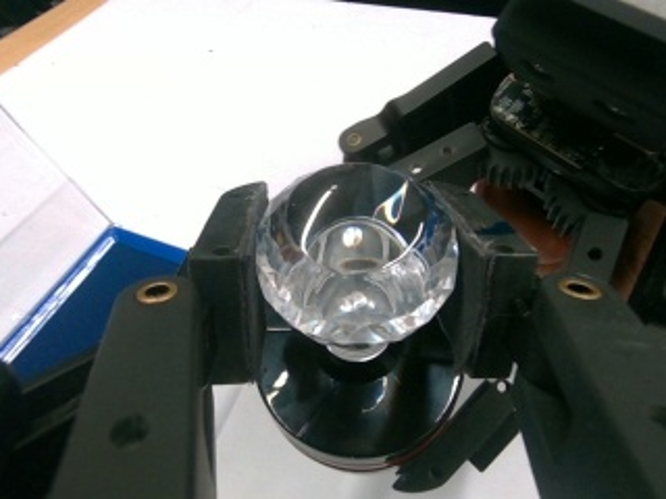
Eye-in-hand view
[request] What depth would a depth sensor at the camera report for the point at (664, 48)? (in cm) Digits only.
[reply] 9.1
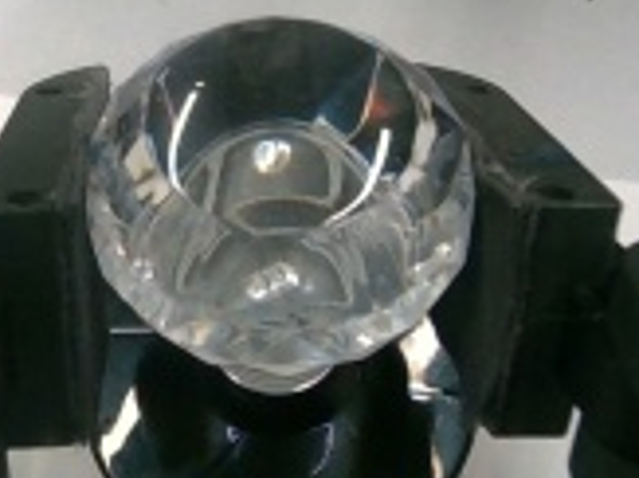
[request] What depth would a depth sensor at the camera report for the point at (609, 21)? (in cm) Digits only.
[reply] 17.6
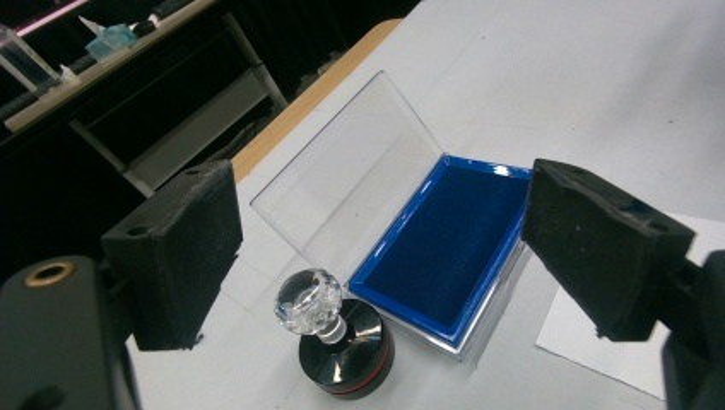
[request] What depth would a depth sensor at the camera report for the round stamp near (337, 337)? (in cm) Digits only.
[reply] 20.1
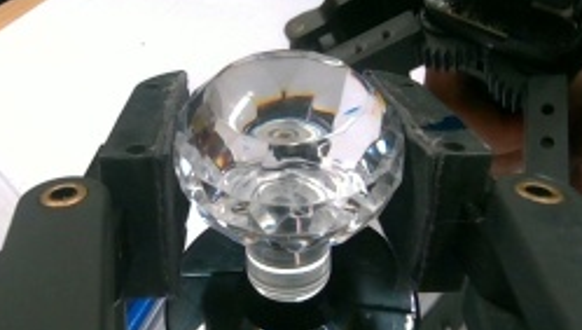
[request] What depth would a depth sensor at the camera report for the point at (92, 122)? (in cm) Digits only.
[reply] 34.3
